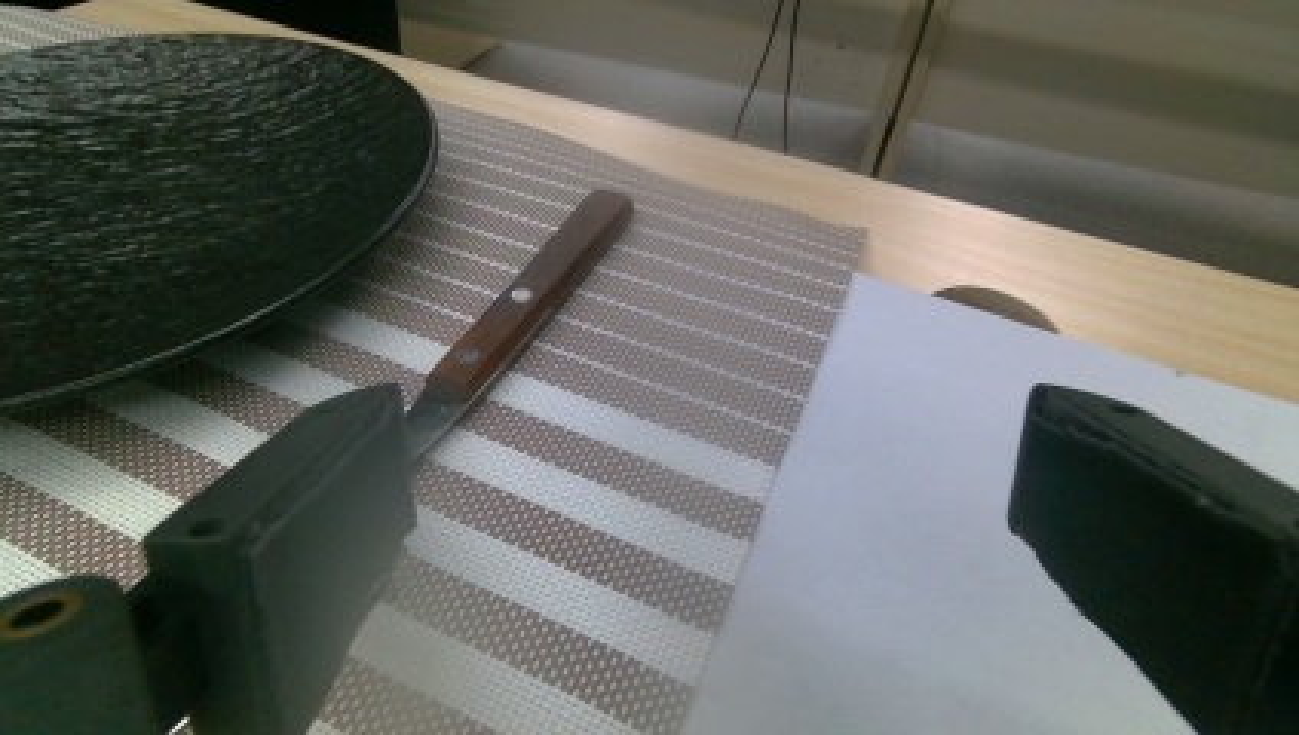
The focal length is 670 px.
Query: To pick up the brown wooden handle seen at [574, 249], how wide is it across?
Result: Approximately 1.5 cm.
